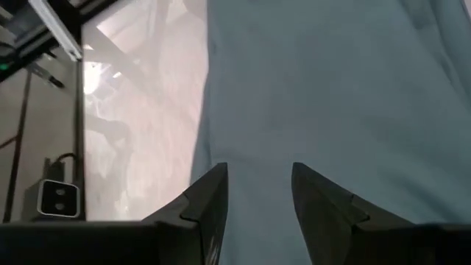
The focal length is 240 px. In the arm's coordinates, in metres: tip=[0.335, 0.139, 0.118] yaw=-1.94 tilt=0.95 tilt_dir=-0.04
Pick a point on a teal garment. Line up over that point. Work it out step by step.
Teal garment: at (337, 91)
Going straight down, the gripper lands at: (304, 216)
Offset right in the image ≈ 0.049 m
Offset up in the image ≈ 0.112 m
Image right, in the arm's axes = (cos(yaw), sin(yaw)) = (cos(-1.94), sin(-1.94)) = (-0.361, -0.933)
Image up, in the arm's axes = (-sin(yaw), cos(yaw)) = (0.933, -0.361)
Move = offset right × image right + offset up × image up = 0.049 × (-0.361, -0.933) + 0.112 × (0.933, -0.361) = (0.087, -0.086) m
New position = tip + move = (0.335, 0.139) + (0.087, -0.086) = (0.422, 0.053) m
Length of the move = √(0.087² + (-0.086)²) = 0.122 m
Lined up already (within 0.02 m)? 0.122 ≥ 0.02, so no
